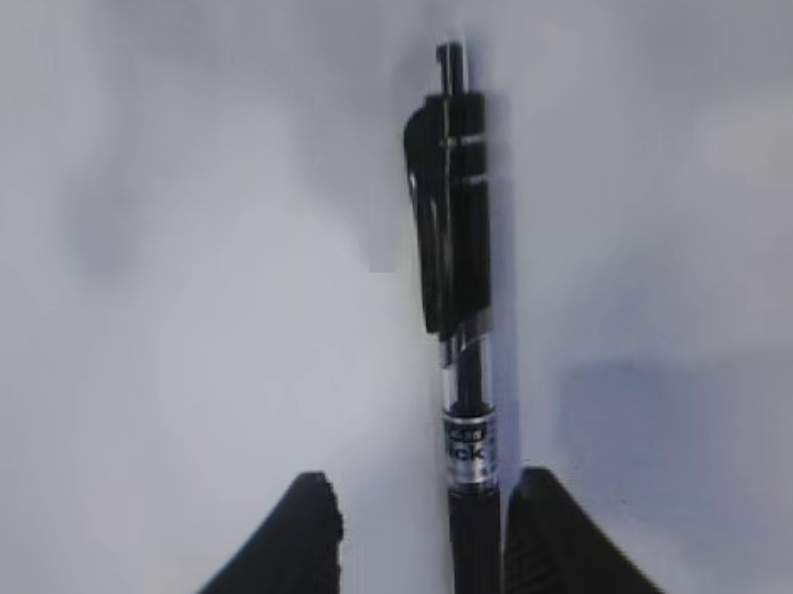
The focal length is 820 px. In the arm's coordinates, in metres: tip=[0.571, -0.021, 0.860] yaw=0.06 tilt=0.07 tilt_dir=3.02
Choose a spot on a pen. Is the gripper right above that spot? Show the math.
Pen: pixel (460, 337)
Spot straight below the gripper: (431, 341)
Gap right in the picture ≈ 0.006 m
Gap up in the picture ≈ 0.002 m
Picture right, in the arm's axes = (cos(yaw), sin(yaw)) = (cos(0.06), sin(0.06)) = (0.998, 0.060)
Picture up, in the arm's axes = (-sin(yaw), cos(yaw)) = (-0.060, 0.998)
Move = gap right * picture right + gap up * picture up = 0.006 * (0.998, 0.060) + 0.002 * (-0.060, 0.998) = (0.006, 0.002) m
New position = tip + move = (0.571, -0.021) + (0.006, 0.002) = (0.577, -0.019) m
Length of the move = sqrt(0.006^2 + 0.002^2) = 0.006 m
Lined up (within 0.02 m)? 0.006 < 0.02, so yes
